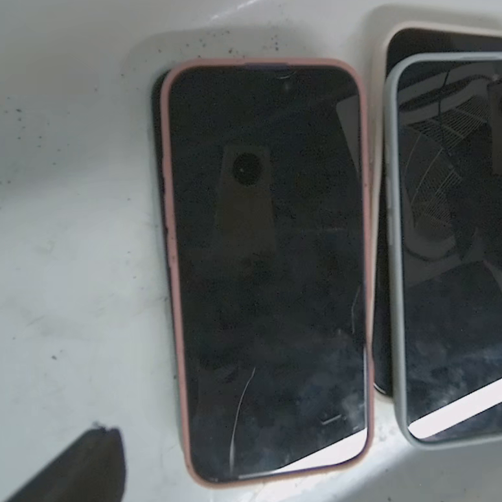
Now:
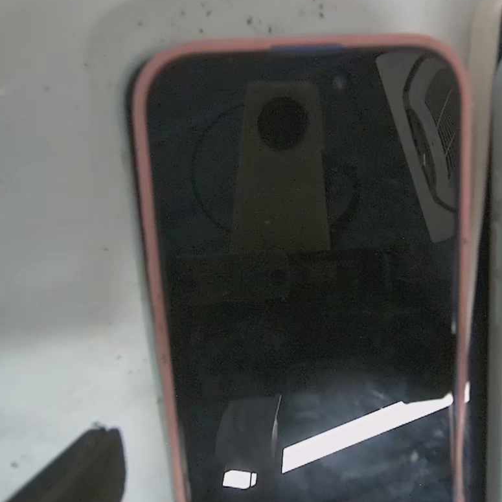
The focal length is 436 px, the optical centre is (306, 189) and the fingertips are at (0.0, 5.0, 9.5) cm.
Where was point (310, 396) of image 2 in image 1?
[268, 295]
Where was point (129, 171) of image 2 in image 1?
[152, 141]
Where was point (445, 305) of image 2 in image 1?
[357, 232]
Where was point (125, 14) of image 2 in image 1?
[149, 44]
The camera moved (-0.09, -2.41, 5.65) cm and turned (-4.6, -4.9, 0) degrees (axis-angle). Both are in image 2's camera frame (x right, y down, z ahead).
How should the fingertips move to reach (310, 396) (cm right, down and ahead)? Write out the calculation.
Same point in image 1: (268, 295)
Lens distortion: small
Without the rotation = (268, 295) rotated by (4.6, 4.9, 0) degrees = (306, 258)
Disparity in y = 258 - 396 = -138 px
Pixels from centre = 258 - 189 = 69 px
Depth = (focal length * move down - pixels from centre * move ahead) / disparity = (436 * (-2.41) - 69 * 5.65) / (-138) = (-1050.76 - 389.85) / (-138) = -1440.61 / (-138) = 10.4 cm
Right of the camera ~ 0.1 cm
Down from the camera ~ 4.6 cm
Offset = (right, down, depth) - fingertips = (0.1, 4.6, 10.4) - (0.0, 5.0, 9.5) = (0.1, -0.4, 0.9) cm
Between the fingers? maybe
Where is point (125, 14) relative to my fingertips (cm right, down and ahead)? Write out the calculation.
Same point in image 1: (149, 44)
Lens distortion: small
Without the rotation = (149, 44) rotated by (4.6, 4.9, 0) degrees = (186, 9)
Disparity in x = 186 - 125 = 61 px
Pixels from centre = 186 - 306 = -120 px
Depth = (focal length * move right - pixels from centre * move ahead) / disparity = (436 * (-0.09) - (-120) * 5.65) / 61 = (-39.24 - (-678)) / 61 = 638.76 / 61 = 10.5 cm
Right of the camera ~ -4.4 cm
Down from the camera ~ -4.0 cm
Offset = (right, down, depth) - fingertips = (-4.4, -4.0, 10.5) - (0.0, 5.0, 9.5) = (-4.4, -9.0, 1.0) cm
Between the fingers? no
